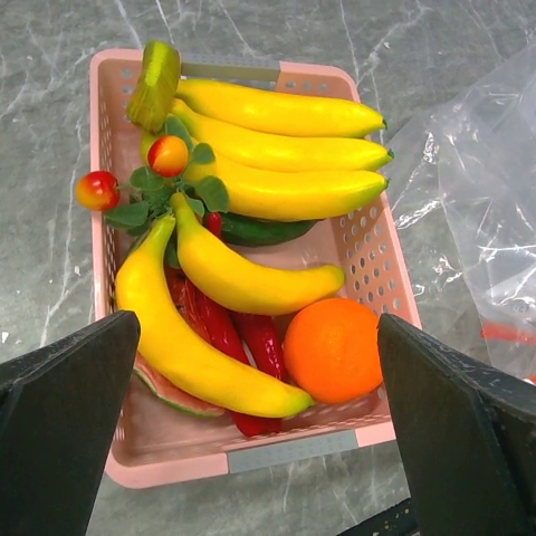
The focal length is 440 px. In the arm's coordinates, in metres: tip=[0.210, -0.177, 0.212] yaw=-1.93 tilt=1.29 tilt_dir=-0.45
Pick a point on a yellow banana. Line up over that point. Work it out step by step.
Yellow banana: at (260, 111)
Spot straight below the gripper: (213, 383)
Gap right in the image ≈ 0.022 m
Gap up in the image ≈ 0.211 m
Image right, in the arm's axes = (cos(yaw), sin(yaw)) = (cos(-1.93), sin(-1.93)) = (-0.352, -0.936)
Image up, in the arm's axes = (-sin(yaw), cos(yaw)) = (0.936, -0.352)
Move = gap right × image right + gap up × image up = 0.022 × (-0.352, -0.936) + 0.211 × (0.936, -0.352) = (0.190, -0.095) m
New position = tip + move = (0.210, -0.177) + (0.190, -0.095) = (0.400, -0.272) m
Distance to move = √(0.190² + (-0.095)²) = 0.212 m
Lined up to begin with (within 0.02 m)? 0.212 ≥ 0.02, so no
